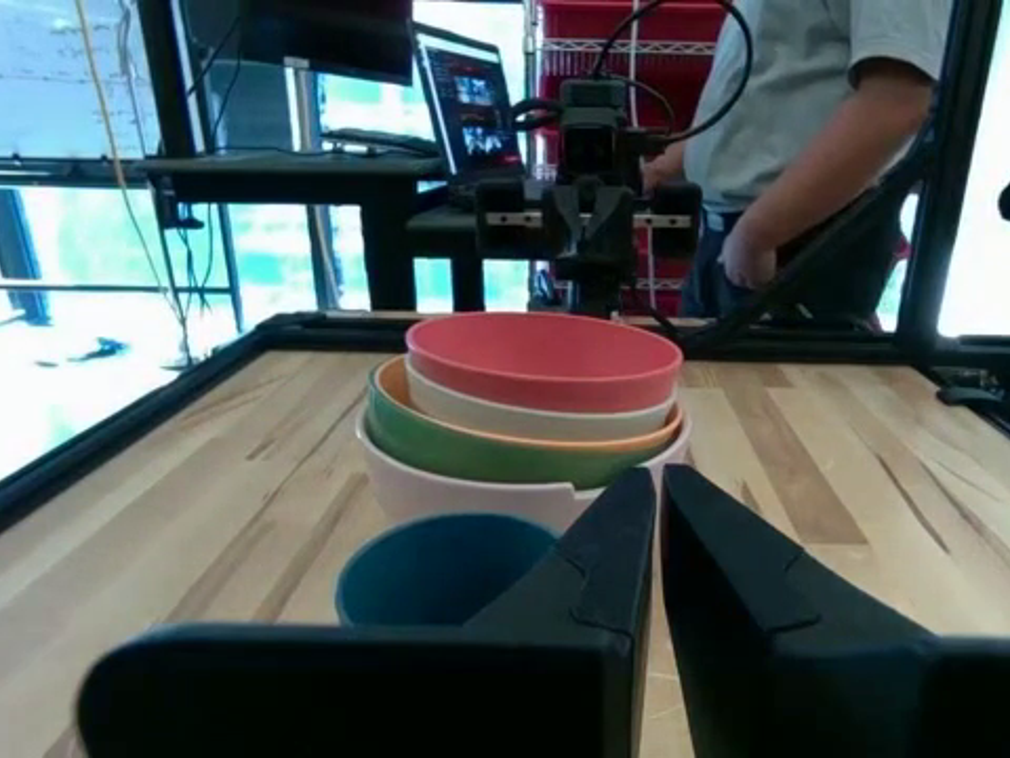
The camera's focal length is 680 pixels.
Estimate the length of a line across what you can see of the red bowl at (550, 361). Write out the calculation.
Actual size ~ 13.4 cm
Edges: (410, 353), (678, 370)
Apparent size = sqrt((678 - 410)**2 + (370 - 353)**2) = 269 px
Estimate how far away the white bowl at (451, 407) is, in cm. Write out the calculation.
Actual size ~ 12.5 cm
Edges: (411, 393), (664, 424)
Apparent size = sqrt((664 - 411)**2 + (424 - 393)**2) = 255 px
Distance from the camera = focal length * actual size / apparent size = 680 * 12.5 / 255 = 33.3 cm
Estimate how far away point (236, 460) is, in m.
0.512
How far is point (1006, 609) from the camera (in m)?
0.373
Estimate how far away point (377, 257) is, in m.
1.200
